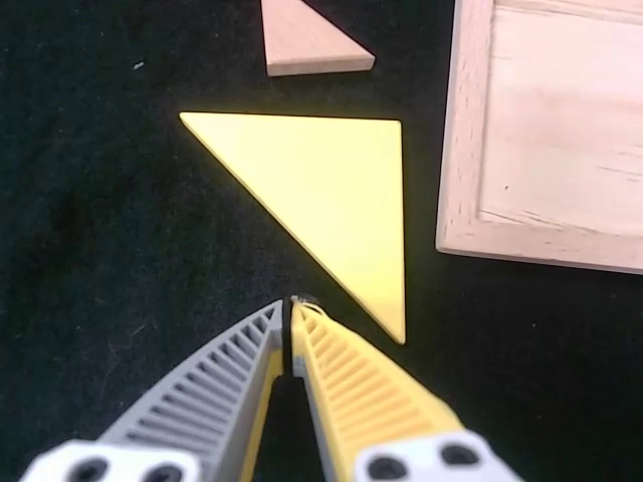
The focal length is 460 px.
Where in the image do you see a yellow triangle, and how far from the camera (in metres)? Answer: (332, 201), 0.141 m
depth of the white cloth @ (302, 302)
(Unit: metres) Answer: Not in this picture.
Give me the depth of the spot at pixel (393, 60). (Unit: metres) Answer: 0.146 m.
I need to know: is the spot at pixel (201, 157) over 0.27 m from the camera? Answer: No.
